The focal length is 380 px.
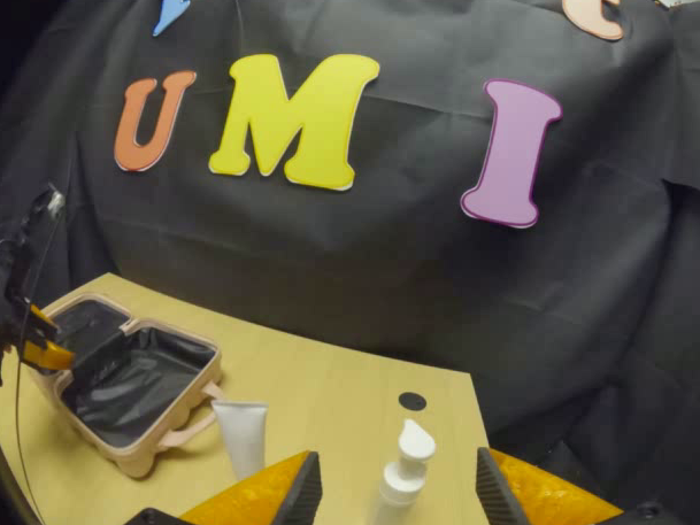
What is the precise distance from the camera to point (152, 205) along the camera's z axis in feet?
2.79

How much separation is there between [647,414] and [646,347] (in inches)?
7.73

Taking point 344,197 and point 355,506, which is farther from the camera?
point 344,197

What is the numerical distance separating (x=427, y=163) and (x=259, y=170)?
35.1 centimetres

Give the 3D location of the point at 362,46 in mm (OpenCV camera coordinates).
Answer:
(10, -536, 696)

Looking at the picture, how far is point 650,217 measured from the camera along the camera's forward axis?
69.3 cm

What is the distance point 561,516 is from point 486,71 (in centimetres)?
83.3

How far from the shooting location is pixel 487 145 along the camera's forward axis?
0.69 metres

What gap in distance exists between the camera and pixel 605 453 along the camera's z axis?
734 millimetres

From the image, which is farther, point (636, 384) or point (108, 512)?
point (636, 384)

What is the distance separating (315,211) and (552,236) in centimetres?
50.4

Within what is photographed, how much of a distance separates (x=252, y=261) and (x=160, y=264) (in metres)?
0.26

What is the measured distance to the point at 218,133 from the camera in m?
0.79

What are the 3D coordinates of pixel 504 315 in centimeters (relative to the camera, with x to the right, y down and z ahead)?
(34.1, 12.5, 78.2)

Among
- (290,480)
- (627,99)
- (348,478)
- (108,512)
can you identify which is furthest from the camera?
(627,99)

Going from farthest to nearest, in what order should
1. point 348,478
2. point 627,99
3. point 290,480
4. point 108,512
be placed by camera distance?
1. point 627,99
2. point 348,478
3. point 108,512
4. point 290,480

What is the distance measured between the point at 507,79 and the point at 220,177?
0.66 m

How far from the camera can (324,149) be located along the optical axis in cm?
75.3

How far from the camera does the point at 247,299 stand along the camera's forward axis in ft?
2.81

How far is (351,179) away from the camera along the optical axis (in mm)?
758

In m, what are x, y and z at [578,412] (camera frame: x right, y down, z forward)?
(0.640, 0.458, 0.838)

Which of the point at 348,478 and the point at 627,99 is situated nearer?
the point at 348,478

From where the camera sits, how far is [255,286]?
2.770ft
